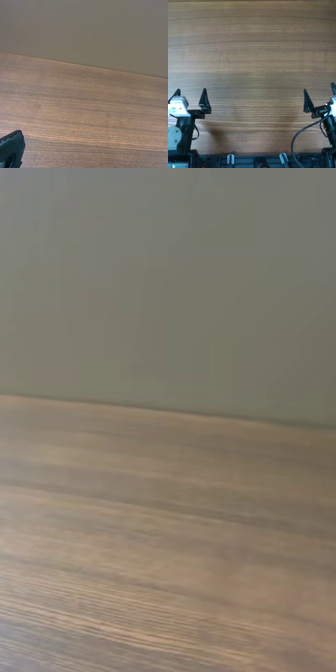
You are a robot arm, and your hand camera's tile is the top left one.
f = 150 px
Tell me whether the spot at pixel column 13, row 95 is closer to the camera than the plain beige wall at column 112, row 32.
yes
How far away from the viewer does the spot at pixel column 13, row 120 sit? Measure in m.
0.324 m
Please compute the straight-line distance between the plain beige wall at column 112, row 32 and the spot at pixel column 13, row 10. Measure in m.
0.344 m
